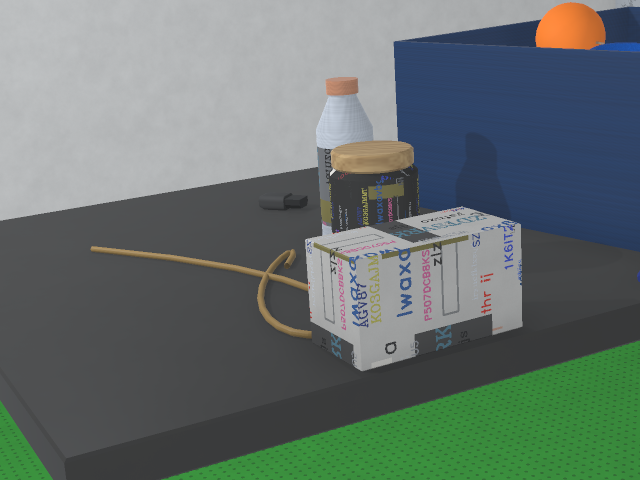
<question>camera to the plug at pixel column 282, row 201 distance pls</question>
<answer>45.7 inches</answer>
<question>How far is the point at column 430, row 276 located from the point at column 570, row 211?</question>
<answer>11.9 inches</answer>
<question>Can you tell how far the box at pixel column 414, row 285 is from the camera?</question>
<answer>28.8 inches</answer>
